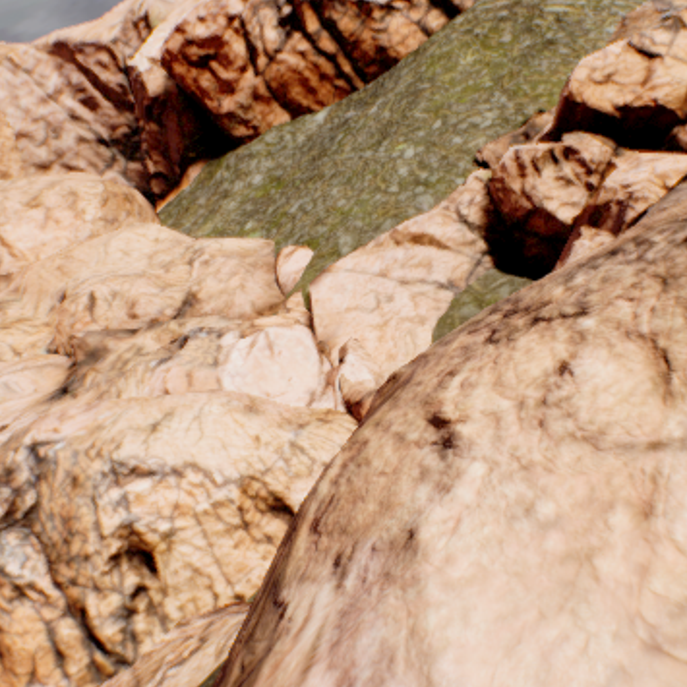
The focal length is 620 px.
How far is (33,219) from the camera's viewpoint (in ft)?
167

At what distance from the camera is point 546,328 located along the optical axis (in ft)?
8.71

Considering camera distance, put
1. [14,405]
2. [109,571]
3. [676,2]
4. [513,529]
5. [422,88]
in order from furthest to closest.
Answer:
[422,88]
[14,405]
[676,2]
[109,571]
[513,529]

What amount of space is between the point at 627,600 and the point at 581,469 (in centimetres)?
47

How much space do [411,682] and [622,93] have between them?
27507mm

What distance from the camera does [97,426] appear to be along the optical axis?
70.8 feet

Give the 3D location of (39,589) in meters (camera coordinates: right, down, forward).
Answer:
(-9.11, 7.37, 19.49)

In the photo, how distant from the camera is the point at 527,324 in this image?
2901 mm

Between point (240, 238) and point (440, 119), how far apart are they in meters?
14.7

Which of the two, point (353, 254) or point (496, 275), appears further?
point (353, 254)

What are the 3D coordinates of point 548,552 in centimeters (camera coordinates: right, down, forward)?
(49, 49, 147)

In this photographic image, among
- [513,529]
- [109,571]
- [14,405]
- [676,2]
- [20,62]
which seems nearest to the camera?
[513,529]

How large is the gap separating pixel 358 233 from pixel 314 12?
2479 centimetres

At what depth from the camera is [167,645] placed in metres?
6.68

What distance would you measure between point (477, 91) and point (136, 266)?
2427cm

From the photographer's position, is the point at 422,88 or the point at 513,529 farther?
the point at 422,88

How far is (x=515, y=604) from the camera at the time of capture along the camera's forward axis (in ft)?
4.38

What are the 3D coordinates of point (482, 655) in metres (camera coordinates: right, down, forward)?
(0.28, 0.61, 1.22)

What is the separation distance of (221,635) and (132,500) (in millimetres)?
14578

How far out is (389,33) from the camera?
47766 mm

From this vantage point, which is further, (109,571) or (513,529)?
(109,571)

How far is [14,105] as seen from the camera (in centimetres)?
8027

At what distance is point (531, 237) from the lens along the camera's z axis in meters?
25.7
